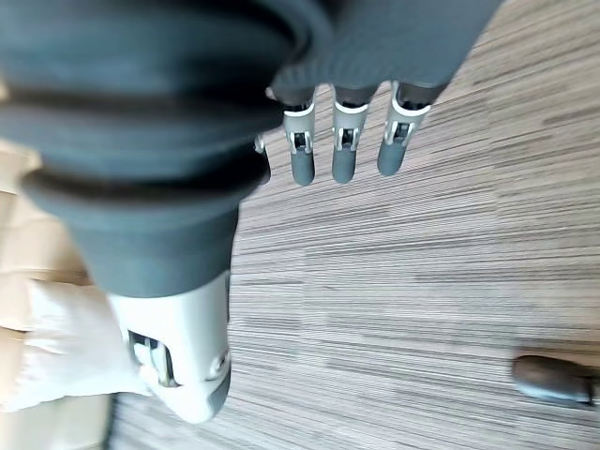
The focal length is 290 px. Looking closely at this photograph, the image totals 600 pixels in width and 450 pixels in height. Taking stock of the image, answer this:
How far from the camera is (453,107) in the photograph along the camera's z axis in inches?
24.46

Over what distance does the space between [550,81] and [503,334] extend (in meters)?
0.460

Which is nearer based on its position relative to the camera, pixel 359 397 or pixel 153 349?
pixel 153 349

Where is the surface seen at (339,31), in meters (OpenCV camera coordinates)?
(0.011, -0.043, 0.061)

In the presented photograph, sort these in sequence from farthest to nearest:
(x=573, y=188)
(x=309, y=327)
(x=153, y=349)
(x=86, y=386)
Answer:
(x=86, y=386), (x=309, y=327), (x=573, y=188), (x=153, y=349)

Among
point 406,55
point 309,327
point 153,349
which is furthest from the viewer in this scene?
point 309,327

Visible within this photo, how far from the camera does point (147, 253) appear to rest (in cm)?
6.2

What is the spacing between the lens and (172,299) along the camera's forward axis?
7.9 cm

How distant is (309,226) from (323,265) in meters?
0.115

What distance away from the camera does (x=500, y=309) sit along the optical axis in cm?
52.3

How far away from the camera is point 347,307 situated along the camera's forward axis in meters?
0.685

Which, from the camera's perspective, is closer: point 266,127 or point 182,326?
point 266,127

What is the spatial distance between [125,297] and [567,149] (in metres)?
0.694

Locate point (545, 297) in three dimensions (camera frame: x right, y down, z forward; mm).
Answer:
(429, 99, 493)

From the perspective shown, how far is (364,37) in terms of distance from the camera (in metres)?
0.065

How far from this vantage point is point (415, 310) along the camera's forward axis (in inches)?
23.61

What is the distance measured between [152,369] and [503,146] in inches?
26.69

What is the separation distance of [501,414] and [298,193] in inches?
24.73

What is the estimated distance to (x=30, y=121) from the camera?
0.043 metres

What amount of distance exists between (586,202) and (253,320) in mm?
740

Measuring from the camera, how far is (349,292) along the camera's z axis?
0.689 metres

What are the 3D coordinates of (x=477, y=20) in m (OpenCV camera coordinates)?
(0.042, -0.048, 0.065)

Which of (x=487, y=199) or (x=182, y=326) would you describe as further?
(x=487, y=199)
